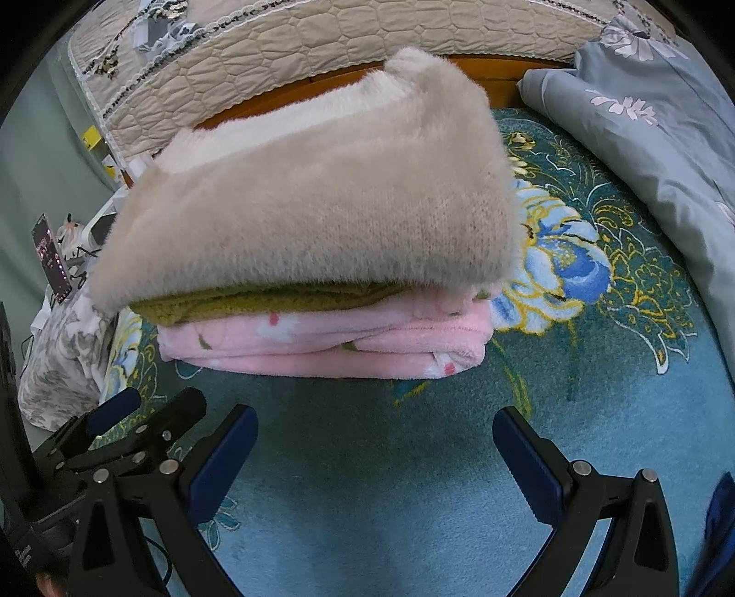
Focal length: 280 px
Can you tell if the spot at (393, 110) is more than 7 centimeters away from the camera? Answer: yes
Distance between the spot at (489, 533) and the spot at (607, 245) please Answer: 29.4 centimeters
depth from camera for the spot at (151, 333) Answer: 27.8 centimeters
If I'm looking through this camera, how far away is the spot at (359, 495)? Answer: 16.1 centimeters
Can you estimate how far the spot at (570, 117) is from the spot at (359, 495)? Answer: 57.5 centimeters
